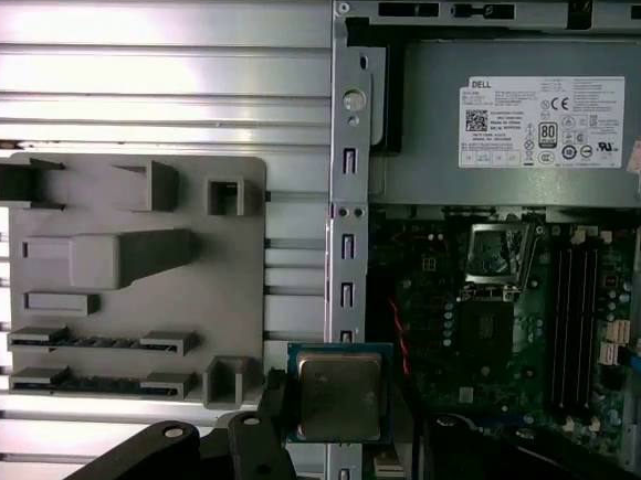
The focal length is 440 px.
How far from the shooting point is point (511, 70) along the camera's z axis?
8.11 inches

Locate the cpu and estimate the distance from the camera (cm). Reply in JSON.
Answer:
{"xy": [339, 395], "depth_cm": 15.4}

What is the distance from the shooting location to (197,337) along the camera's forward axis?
1.216ft

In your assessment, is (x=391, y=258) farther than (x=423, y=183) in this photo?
Yes

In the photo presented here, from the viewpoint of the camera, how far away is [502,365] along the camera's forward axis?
1.167ft

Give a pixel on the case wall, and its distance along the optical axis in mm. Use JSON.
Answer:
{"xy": [348, 198], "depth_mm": 196}

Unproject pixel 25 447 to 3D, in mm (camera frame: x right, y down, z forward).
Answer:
(-265, 187, 386)

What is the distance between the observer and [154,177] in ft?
1.08

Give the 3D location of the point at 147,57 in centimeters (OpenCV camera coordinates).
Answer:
(-14.4, -15.2, 36.5)

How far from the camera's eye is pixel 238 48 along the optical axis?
363mm

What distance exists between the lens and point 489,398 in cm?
35.7

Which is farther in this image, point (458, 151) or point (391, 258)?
point (391, 258)

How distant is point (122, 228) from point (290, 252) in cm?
14.2

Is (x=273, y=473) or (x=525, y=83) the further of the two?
(x=525, y=83)

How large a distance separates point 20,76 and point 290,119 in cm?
23.1

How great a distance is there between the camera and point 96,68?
0.37 metres

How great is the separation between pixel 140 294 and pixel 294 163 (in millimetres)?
170

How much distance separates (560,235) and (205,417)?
33.4 centimetres

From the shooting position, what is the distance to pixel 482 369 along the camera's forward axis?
0.35 metres
